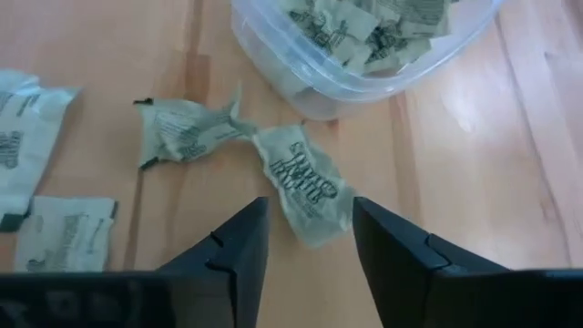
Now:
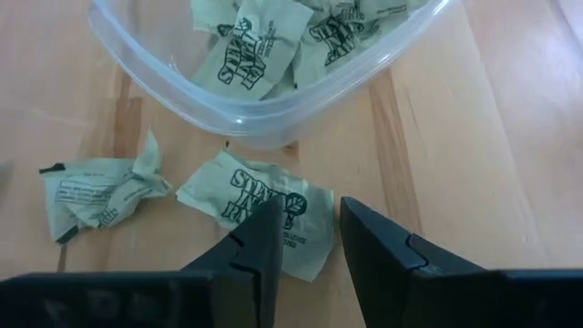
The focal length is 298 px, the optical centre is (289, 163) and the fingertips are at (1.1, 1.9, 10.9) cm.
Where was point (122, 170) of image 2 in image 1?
[208, 114]
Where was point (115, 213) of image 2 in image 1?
[201, 149]
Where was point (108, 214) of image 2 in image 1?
[195, 150]
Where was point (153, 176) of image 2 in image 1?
[244, 122]
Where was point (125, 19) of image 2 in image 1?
out of view
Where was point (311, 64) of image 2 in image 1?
[359, 60]
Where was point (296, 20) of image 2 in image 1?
[363, 25]
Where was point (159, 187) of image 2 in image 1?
[249, 132]
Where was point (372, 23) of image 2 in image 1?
[402, 39]
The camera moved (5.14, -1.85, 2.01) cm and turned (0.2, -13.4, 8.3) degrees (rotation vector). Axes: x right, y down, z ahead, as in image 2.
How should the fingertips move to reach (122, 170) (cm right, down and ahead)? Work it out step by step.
Match in image 1: (208, 114)
Lens distortion: small
With the camera's turn undone = (208, 114) rotated by (-0.2, 13.4, -8.3) degrees = (274, 124)
Parallax in x = 274 − 122 = 152 px
Pixels from centre = 274 − 289 = -15 px
Depth = (focal length × move right − pixels from centre × move ahead) / parallax = (298 × 5.14 − (-15) × 2.01) / 152 = (1531.72 − (-30.15)) / 152 = 1561.87 / 152 = 10.3 cm
Right of the camera = (x − centre x) × depth / focal length = (122 − 289) × 10.3 / 298 = -5.8 cm
Down from the camera = (y − centre y) × depth / focal length = (170 − 163) × 10.3 / 298 = 0.2 cm
Offset = (right, down, depth) − fingertips = (-5.8, 0.2, 10.3) − (1.1, 1.9, 10.9) = (-6.9, -1.7, -0.6) cm
Would closing now pinch that exact spot? no
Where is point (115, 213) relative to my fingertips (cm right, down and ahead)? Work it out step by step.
Match in image 1: (201, 149)
Lens distortion: small
With the camera's turn undone = (201, 149) rotated by (-0.2, 13.4, -8.3) degrees = (272, 158)
Parallax in x = 272 − 115 = 157 px
Pixels from centre = 272 − 289 = -17 px
Depth = (focal length × move right − pixels from centre × move ahead) / parallax = (298 × 5.14 − (-17) × 2.01) / 157 = (1531.72 − (-34.17)) / 157 = 1565.89 / 157 = 10.0 cm
Right of the camera = (x − centre x) × depth / focal length = (115 − 289) × 10.0 / 298 = -5.8 cm
Down from the camera = (y − centre y) × depth / focal length = (213 − 163) × 10.0 / 298 = 1.7 cm
Offset = (right, down, depth) − fingertips = (-5.8, 1.7, 10.0) − (1.1, 1.9, 10.9) = (-6.9, -0.2, -0.9) cm
Would closing now pinch that exact spot? no
